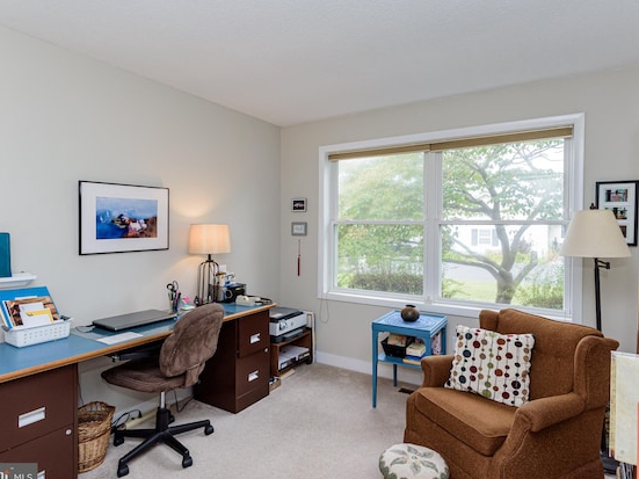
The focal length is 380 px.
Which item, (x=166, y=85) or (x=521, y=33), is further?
(x=166, y=85)

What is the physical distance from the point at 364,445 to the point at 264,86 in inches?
108

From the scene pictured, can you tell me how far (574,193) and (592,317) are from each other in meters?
0.92

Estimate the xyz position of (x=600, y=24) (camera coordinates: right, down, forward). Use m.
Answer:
(1.56, -1.19, 2.10)

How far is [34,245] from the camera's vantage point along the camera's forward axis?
7.80 ft

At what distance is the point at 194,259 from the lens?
11.0 ft

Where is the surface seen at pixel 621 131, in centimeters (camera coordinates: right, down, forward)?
(211, -76, 265)

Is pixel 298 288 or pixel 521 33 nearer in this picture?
pixel 521 33

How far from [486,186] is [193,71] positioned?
2.51 metres

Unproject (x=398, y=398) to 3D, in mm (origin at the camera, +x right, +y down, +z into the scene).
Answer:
(669, 1343, 3225)

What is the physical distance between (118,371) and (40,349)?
0.46 meters

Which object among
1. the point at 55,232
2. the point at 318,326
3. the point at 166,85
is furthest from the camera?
the point at 318,326

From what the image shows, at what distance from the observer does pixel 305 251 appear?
417 centimetres

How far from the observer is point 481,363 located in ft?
7.39

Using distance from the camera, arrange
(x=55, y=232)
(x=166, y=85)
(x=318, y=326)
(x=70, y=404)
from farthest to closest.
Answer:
(x=318, y=326) > (x=166, y=85) > (x=55, y=232) > (x=70, y=404)

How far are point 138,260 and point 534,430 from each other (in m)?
2.74

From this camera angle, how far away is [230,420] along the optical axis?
287 cm

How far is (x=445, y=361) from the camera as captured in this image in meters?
2.39

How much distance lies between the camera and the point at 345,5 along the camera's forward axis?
77.1 inches

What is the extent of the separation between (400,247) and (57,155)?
2.81 metres

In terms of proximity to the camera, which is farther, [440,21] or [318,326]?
[318,326]

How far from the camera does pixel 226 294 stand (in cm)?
339

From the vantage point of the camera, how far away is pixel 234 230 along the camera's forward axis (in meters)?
3.74
